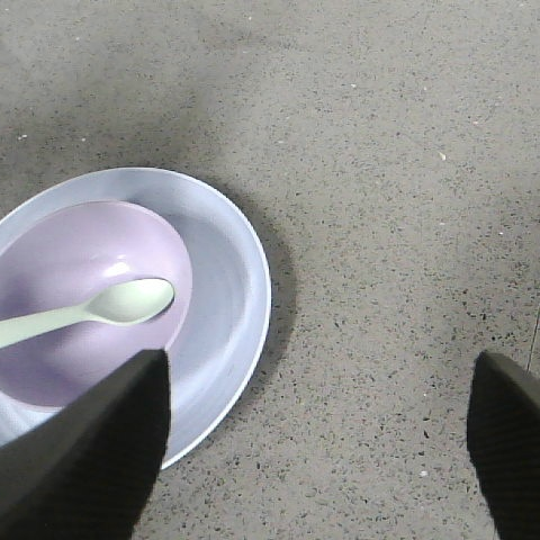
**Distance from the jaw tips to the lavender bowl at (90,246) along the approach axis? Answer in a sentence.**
Moving straight along its axis, the tool tip reaches the level of the lavender bowl at (90,246) after 10.3in.

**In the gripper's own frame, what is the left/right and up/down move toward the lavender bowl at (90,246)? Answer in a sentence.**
It's 6.2in to the left and 2.5in down in the gripper's frame.

